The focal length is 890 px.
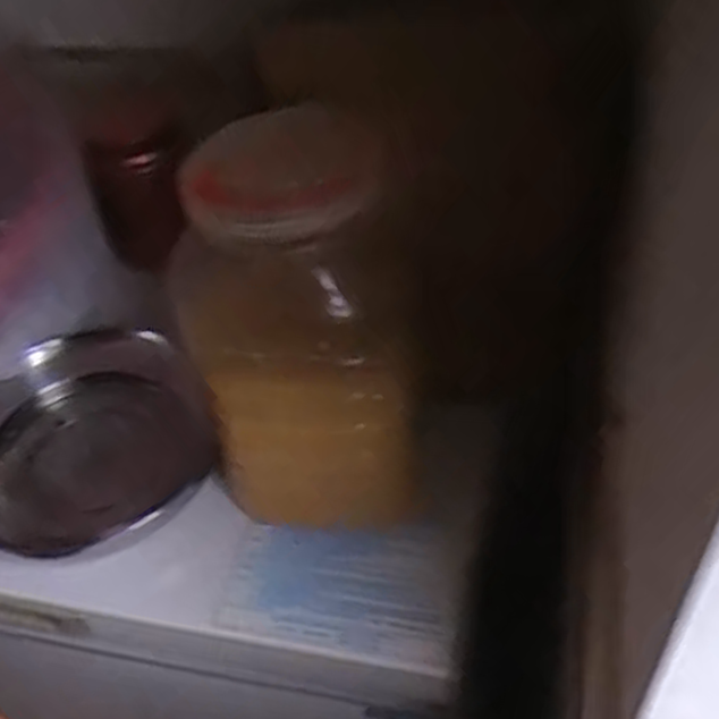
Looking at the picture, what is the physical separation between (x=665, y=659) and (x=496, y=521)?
1.247ft

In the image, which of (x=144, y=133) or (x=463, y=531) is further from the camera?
(x=144, y=133)

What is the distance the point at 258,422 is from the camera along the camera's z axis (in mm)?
595

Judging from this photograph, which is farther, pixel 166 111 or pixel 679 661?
pixel 166 111

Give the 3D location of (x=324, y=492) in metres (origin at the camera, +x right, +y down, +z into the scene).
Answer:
(-0.025, 0.096, 0.635)

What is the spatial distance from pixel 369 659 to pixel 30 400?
15.23 inches

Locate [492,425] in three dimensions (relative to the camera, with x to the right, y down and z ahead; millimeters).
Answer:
(106, 53, 709)

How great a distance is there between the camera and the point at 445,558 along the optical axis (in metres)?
0.685

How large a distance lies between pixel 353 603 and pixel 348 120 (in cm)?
33.0

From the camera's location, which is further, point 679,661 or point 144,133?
point 144,133

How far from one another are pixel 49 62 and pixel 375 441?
2.023 ft

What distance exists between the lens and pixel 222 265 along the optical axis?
1.682 feet

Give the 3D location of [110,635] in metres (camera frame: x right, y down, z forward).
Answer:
(-0.191, 0.212, 0.664)

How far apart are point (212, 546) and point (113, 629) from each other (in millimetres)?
97

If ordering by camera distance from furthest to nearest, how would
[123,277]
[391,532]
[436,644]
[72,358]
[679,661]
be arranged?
[123,277], [72,358], [391,532], [436,644], [679,661]

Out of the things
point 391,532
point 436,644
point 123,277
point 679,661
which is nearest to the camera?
point 679,661

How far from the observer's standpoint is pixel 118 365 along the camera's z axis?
0.778 metres

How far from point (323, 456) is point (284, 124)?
0.219m

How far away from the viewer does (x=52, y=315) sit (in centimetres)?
77.7

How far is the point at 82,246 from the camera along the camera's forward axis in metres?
0.813

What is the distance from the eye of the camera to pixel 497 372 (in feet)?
2.311

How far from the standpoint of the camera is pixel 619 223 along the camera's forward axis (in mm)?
688

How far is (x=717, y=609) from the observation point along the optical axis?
306mm
